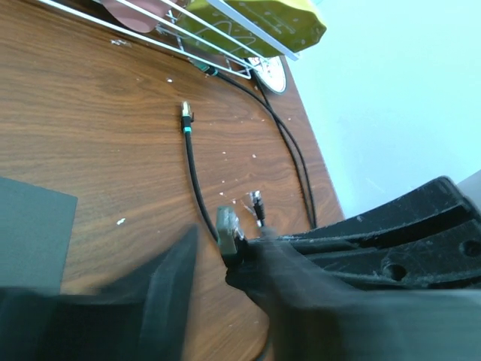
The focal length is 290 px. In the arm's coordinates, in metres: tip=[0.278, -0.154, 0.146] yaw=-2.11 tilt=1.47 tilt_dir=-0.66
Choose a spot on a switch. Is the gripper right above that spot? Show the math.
Switch: pixel (30, 233)
Going straight down, the gripper lands at: (94, 278)
Offset right in the image ~ -0.057 m
Offset up in the image ~ 0.010 m
Image right, in the arm's axes = (cos(yaw), sin(yaw)) = (cos(-2.11), sin(-2.11)) = (-0.513, -0.858)
Image up, in the arm's axes = (-sin(yaw), cos(yaw)) = (0.858, -0.513)
Move = offset right * image right + offset up * image up = -0.057 * (-0.513, -0.858) + 0.010 * (0.858, -0.513) = (0.038, 0.044) m
New position = tip + move = (0.278, -0.154) + (0.038, 0.044) = (0.316, -0.110) m
Distance to move = sqrt(0.038**2 + 0.044**2) = 0.058 m
Lined up (within 0.02 m)? 0.058 >= 0.02, so no
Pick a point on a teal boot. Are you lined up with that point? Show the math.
Teal boot: pixel (186, 119)
Going straight down, the gripper lands at: (94, 278)
Offset right in the image ~ 0.052 m
Offset up in the image ~ 0.198 m
Image right, in the arm's axes = (cos(yaw), sin(yaw)) = (cos(-2.11), sin(-2.11)) = (-0.513, -0.858)
Image up, in the arm's axes = (-sin(yaw), cos(yaw)) = (0.858, -0.513)
Move = offset right * image right + offset up * image up = 0.052 * (-0.513, -0.858) + 0.198 * (0.858, -0.513) = (0.143, -0.146) m
New position = tip + move = (0.278, -0.154) + (0.143, -0.146) = (0.421, -0.300) m
Distance to move = sqrt(0.143**2 + (-0.146)**2) = 0.204 m
Lined up (within 0.02 m)? 0.204 >= 0.02, so no
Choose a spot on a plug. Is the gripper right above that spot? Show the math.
Plug: pixel (258, 205)
Going straight down, the gripper lands at: (94, 278)
Offset right in the image ~ 0.199 m
Offset up in the image ~ 0.141 m
Image right, in the arm's axes = (cos(yaw), sin(yaw)) = (cos(-2.11), sin(-2.11)) = (-0.513, -0.858)
Image up, in the arm's axes = (-sin(yaw), cos(yaw)) = (0.858, -0.513)
Move = offset right * image right + offset up * image up = 0.199 * (-0.513, -0.858) + 0.141 * (0.858, -0.513) = (0.019, -0.243) m
New position = tip + move = (0.278, -0.154) + (0.019, -0.243) = (0.297, -0.397) m
Distance to move = sqrt(0.019**2 + (-0.243)**2) = 0.244 m
Lined up (within 0.02 m)? 0.244 >= 0.02, so no
